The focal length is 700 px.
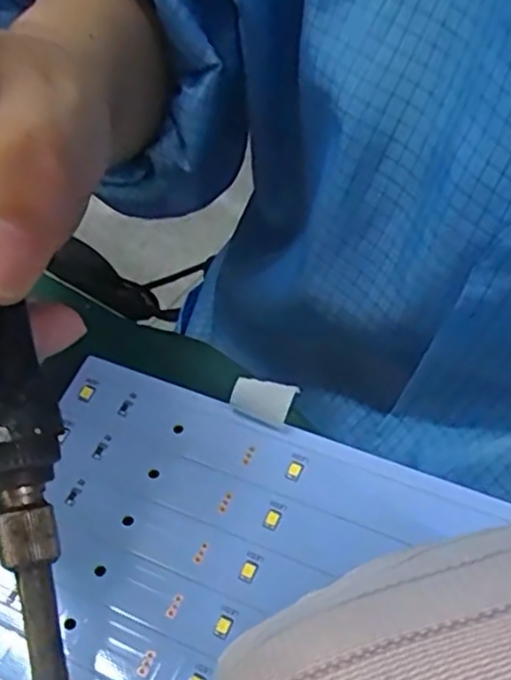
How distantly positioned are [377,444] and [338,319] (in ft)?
0.177

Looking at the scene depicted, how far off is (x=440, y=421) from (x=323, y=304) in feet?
0.197

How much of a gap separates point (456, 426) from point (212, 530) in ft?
0.399

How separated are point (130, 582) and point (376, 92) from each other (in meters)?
0.161

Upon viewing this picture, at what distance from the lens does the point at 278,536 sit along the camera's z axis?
174 mm

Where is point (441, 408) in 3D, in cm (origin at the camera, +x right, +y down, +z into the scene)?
(6.5, 2.7, 26.4)

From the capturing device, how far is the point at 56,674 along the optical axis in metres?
0.131

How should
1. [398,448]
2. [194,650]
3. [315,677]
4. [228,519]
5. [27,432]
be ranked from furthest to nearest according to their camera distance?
[398,448] > [228,519] > [194,650] > [27,432] > [315,677]

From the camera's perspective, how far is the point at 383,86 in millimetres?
231

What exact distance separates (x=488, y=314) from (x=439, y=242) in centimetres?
2.6

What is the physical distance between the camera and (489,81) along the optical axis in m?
0.199

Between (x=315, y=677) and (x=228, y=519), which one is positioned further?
(x=228, y=519)

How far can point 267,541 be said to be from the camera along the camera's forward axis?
17.3cm

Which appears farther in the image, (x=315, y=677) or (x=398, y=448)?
(x=398, y=448)

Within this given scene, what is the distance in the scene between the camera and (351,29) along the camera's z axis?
0.780 feet

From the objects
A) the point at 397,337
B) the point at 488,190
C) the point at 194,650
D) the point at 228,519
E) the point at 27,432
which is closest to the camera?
the point at 27,432

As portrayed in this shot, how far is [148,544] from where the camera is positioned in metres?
0.171

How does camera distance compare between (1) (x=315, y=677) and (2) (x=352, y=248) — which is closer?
(1) (x=315, y=677)

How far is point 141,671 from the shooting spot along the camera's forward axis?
15.2 cm

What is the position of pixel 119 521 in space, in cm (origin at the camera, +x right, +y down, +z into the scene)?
(-3.5, 4.8, 17.5)

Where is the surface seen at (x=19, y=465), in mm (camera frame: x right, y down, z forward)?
(-46, 25, 130)

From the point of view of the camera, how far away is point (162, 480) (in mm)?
183

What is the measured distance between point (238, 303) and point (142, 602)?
196 mm
